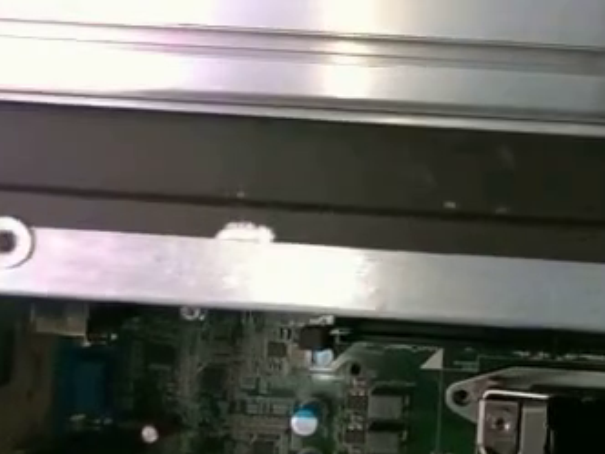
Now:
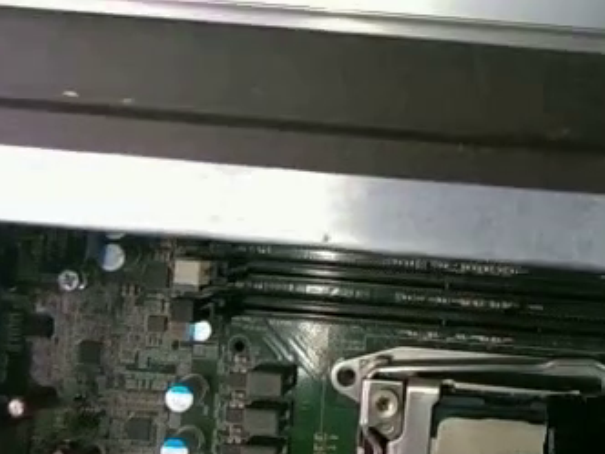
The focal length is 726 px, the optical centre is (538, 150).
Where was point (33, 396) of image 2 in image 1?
[162, 423]
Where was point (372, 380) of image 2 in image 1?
[487, 400]
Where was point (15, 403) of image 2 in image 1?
[148, 430]
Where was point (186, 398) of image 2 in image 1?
[311, 422]
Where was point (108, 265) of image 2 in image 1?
hidden
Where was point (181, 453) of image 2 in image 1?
out of view
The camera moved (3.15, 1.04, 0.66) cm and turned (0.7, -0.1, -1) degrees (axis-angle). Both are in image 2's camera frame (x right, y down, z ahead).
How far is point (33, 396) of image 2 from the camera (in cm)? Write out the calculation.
In image 1: (162, 423)
Lens distortion: too large to triangulate
Estimated depth ≈ 20.2 cm
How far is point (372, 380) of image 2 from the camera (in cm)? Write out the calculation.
In image 1: (487, 400)
Lens distortion: small
Corrected for the turn = (487, 400) rotated by (-0.7, 0.1, 1) degrees = (484, 409)
Disparity in x = 484 - 372 = 112 px
Pixels from centre = 484 - 538 = -54 px
Depth = (focal length × move right - pixels from centre × move ahead) / disparity = (726 × 3.15 - (-54) × 0.66) / 112 = (2286.9 - (-35.64)) / 112 = 2322.54 / 112 = 20.7 cm
